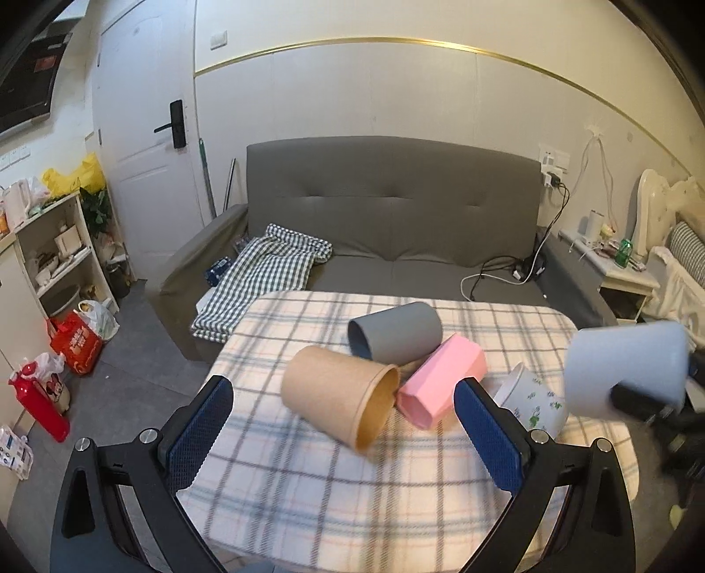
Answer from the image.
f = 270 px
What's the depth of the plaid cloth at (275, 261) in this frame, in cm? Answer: Approx. 85.6 centimeters
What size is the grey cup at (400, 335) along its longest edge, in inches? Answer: Approx. 4.5 inches
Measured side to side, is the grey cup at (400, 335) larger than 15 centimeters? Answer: No
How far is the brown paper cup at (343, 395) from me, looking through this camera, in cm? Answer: Approx. 20.9 centimeters
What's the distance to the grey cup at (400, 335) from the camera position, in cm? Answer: Approx. 29.0 centimeters
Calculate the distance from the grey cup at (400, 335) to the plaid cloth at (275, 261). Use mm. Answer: Approx. 654 millimeters
